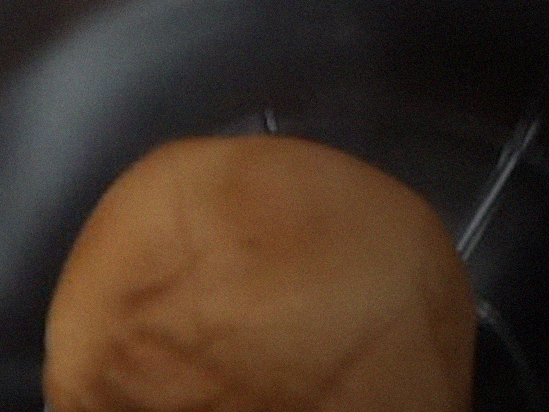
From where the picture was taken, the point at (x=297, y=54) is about 0.140 m away.
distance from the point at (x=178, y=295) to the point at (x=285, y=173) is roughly 0.018 m
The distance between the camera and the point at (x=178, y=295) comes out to 0.096 m.
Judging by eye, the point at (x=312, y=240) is 0.100 m from the camera.
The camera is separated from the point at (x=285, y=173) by 0.103 m.
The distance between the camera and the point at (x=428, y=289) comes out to 0.099 m.
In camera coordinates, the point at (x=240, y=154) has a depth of 0.104 m.
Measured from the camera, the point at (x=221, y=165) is 0.103 m away.
